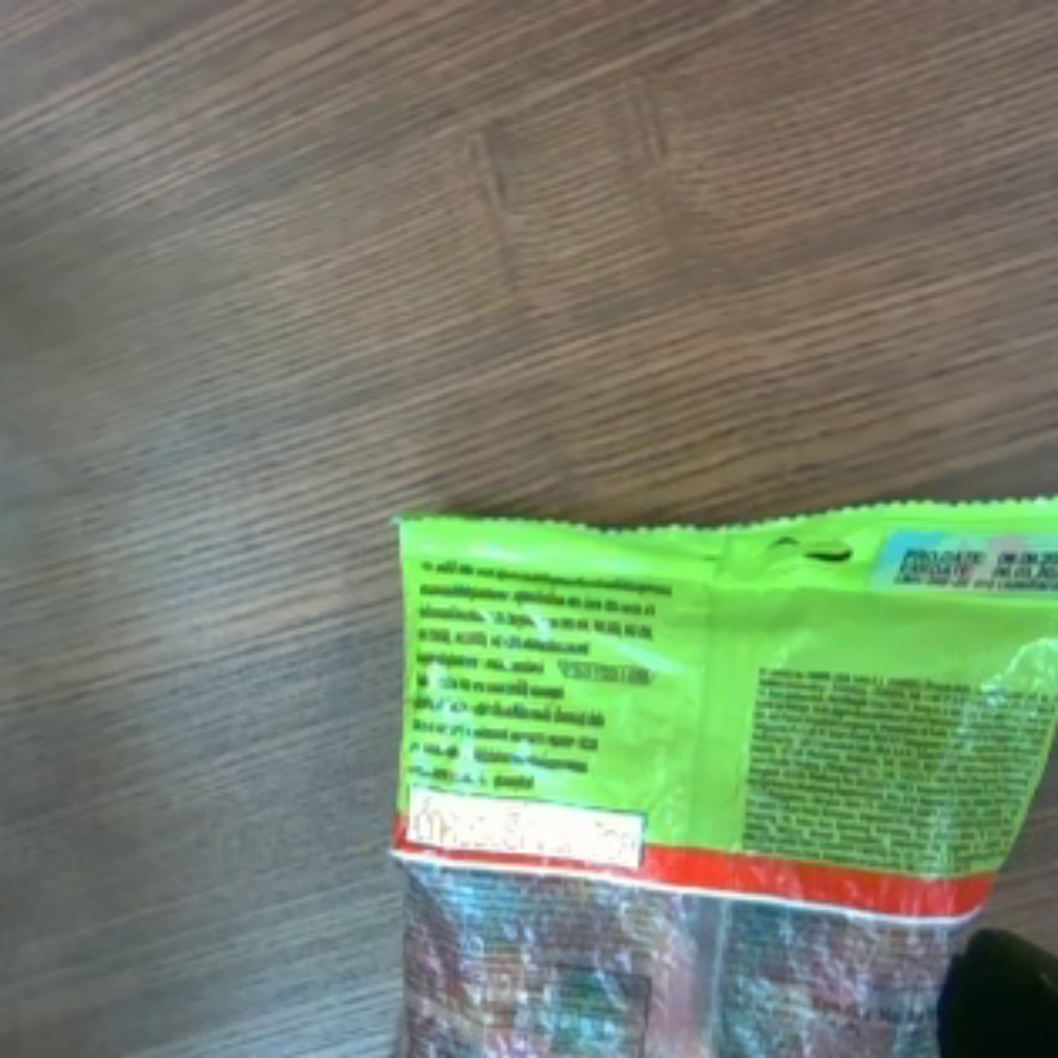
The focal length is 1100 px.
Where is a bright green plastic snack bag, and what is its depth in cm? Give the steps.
Position in the image: (733, 710)
Opposite edges: (398, 824), (1002, 857)
Apparent size = √((1002 - 398)² + (857 - 824)²) = 605 px
True size ≈ 12.3 cm
Depth = focal length · true size / apparent size = 1100 · 12.3 / 605 = 22.4 cm
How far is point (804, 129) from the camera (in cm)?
23.2
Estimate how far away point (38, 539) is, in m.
0.266
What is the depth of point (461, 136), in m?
0.241
